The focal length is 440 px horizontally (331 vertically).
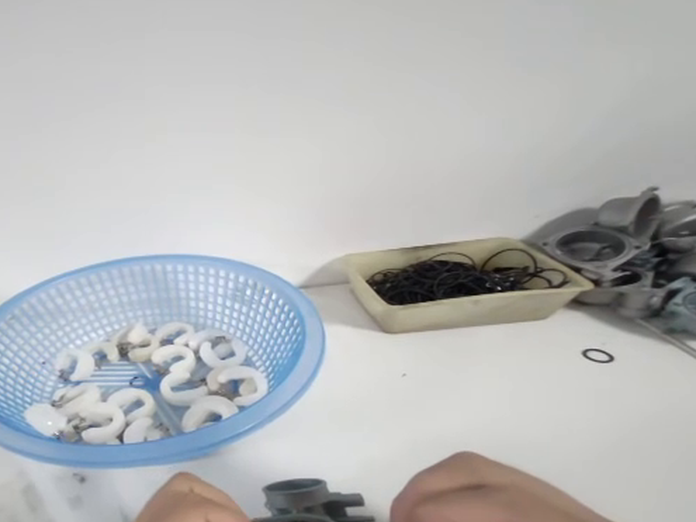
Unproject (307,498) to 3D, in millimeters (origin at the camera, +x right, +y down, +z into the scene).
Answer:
(-16, 168, 234)

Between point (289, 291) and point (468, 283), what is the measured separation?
20.5cm

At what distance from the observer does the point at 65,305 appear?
0.37 metres

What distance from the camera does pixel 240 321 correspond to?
1.380 feet

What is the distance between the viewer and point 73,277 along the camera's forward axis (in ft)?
1.24

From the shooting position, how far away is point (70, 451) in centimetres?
20.0

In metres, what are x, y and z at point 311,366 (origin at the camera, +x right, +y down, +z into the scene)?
(-0.019, 0.088, 0.293)

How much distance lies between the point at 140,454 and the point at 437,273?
376 millimetres

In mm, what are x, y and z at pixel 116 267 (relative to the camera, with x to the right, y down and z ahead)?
(-217, 3, 402)

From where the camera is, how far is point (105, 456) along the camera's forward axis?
0.21 m

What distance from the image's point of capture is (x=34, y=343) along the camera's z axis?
33.8 cm

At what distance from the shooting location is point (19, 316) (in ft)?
1.07

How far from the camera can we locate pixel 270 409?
0.836 ft

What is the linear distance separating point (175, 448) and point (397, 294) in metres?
0.33

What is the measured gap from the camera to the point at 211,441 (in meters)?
0.23
